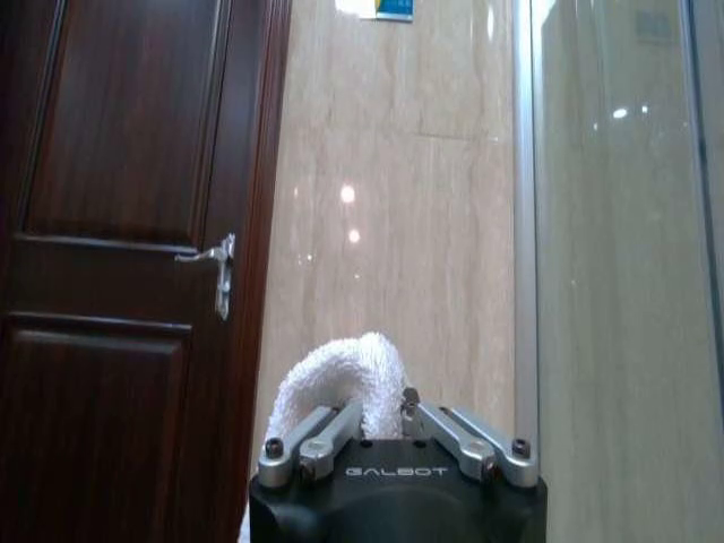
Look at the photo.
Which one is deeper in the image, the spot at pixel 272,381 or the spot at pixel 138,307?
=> spot at pixel 138,307
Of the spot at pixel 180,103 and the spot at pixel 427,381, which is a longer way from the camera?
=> spot at pixel 180,103
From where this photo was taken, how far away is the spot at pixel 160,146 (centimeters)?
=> 92.2
